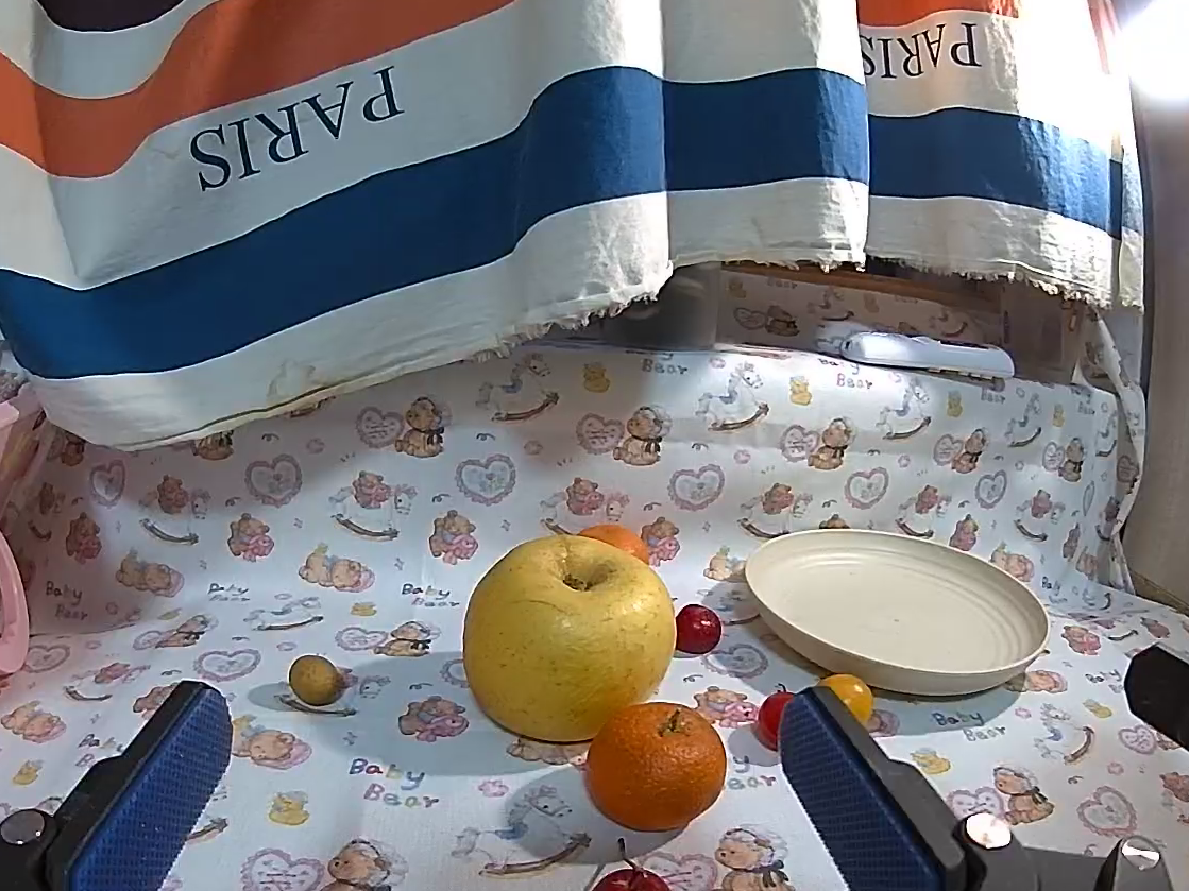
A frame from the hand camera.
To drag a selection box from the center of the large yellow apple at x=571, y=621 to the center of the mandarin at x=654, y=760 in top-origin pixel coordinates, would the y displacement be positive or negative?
Positive.
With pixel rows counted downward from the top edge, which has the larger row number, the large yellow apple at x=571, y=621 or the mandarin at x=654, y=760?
The mandarin.
